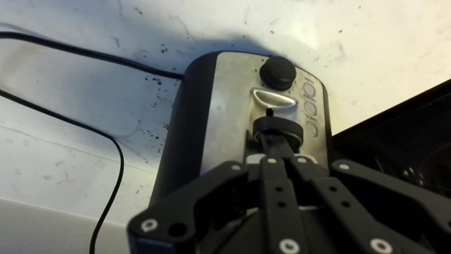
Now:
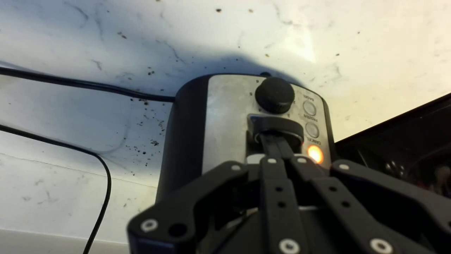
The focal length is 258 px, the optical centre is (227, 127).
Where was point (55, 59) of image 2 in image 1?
[79, 36]
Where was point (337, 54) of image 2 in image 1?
[340, 31]
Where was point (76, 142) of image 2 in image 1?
[95, 124]
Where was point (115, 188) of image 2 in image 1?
[128, 175]
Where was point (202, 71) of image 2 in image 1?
[211, 49]
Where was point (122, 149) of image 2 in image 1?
[137, 132]
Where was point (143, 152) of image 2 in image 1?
[156, 137]
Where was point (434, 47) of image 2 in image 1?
[436, 24]
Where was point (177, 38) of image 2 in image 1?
[188, 14]
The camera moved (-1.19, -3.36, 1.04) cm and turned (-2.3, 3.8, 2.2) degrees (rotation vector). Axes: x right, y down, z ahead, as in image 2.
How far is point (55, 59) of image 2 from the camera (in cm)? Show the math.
Match in image 1: (79, 36)
Lens distortion: small
Corrected for the turn = (79, 36) rotated by (2.3, -3.8, -2.2) degrees = (49, 26)
Shift in y = 26 - 59 = -33 px
Pixels from centre = 26 - 127 = -101 px
Depth = (focal length · move down - pixels from centre · move ahead) / shift = (258 · (-3.36) - (-101) · 1.04) / (-33) = (-866.88 - (-105.04)) / (-33) = -761.84 / (-33) = 23.1 cm
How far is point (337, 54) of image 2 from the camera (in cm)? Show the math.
Match in image 1: (340, 31)
Lens distortion: small
Corrected for the turn = (340, 31) rotated by (2.3, -3.8, -2.2) degrees = (318, 18)
Shift in y = 18 - 54 = -36 px
Pixels from centre = 18 - 127 = -109 px
Depth = (focal length · move down - pixels from centre · move ahead) / shift = (258 · (-3.36) - (-109) · 1.04) / (-36) = (-866.88 - (-113.36)) / (-36) = -753.52 / (-36) = 20.9 cm
